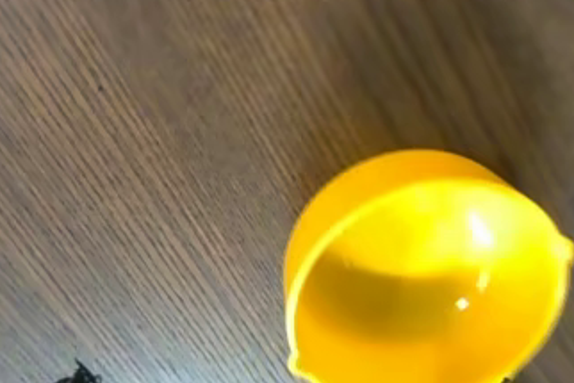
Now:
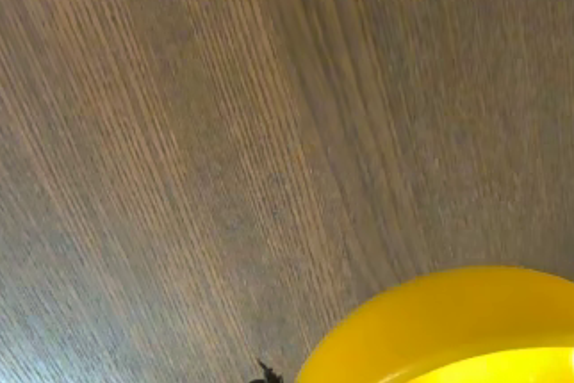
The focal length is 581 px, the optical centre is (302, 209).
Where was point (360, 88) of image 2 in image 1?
[479, 110]
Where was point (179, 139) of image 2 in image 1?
[225, 232]
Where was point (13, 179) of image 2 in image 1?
[26, 318]
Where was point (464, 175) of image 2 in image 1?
out of view
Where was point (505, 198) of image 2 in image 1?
out of view
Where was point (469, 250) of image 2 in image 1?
out of view
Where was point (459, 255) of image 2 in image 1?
out of view
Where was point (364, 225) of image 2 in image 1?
hidden
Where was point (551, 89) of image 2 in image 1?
out of view
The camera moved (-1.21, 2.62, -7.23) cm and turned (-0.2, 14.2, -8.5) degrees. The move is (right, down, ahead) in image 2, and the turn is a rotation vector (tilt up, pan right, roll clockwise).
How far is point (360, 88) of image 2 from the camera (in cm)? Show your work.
In image 1: (479, 110)
Lens distortion: small
Corrected for the turn = (479, 110) rotated by (0.2, -14.2, 8.5) degrees = (342, 128)
Shift in y = 128 − 88 = 40 px
Pixels from centre = 128 − 209 = -81 px
Depth = (focal length × move down − pixels from centre × move ahead) ÷ shift = (581 × 2.62 − (-81) × (-7.23)) ÷ 40 = (1522.22 − 585.63) ÷ 40 = 936.59 ÷ 40 = 23.4 cm
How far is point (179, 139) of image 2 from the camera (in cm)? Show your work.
In image 1: (225, 232)
Lens distortion: small
Corrected for the turn = (225, 232) rotated by (0.2, -14.2, 8.5) degrees = (68, 208)
Shift in x = 68 − 179 = -111 px
Pixels from centre = 68 − 302 = -234 px
Depth = (focal length × move right − pixels from centre × move ahead) ÷ shift = (581 × (-1.21) − (-234) × (-7.23)) ÷ (-111) = (-703.01 − 1691.82) ÷ (-111) = -2394.83 ÷ (-111) = 21.6 cm
